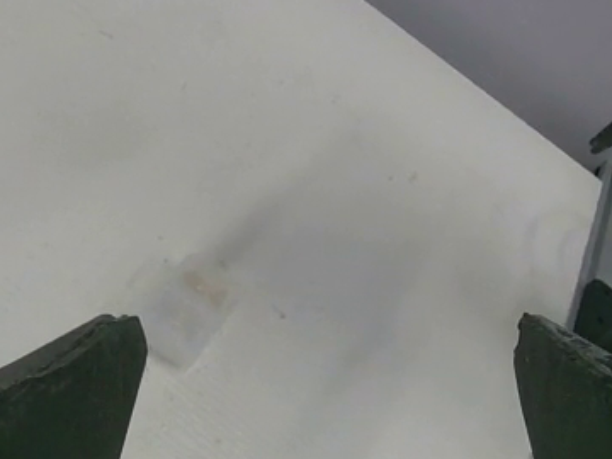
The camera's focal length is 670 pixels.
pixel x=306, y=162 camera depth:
509 millimetres
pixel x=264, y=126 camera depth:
512 millimetres
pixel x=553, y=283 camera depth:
550 millimetres
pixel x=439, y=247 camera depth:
515 millimetres
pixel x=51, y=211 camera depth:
388 millimetres
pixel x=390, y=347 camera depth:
433 millimetres
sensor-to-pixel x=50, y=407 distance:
104 millimetres
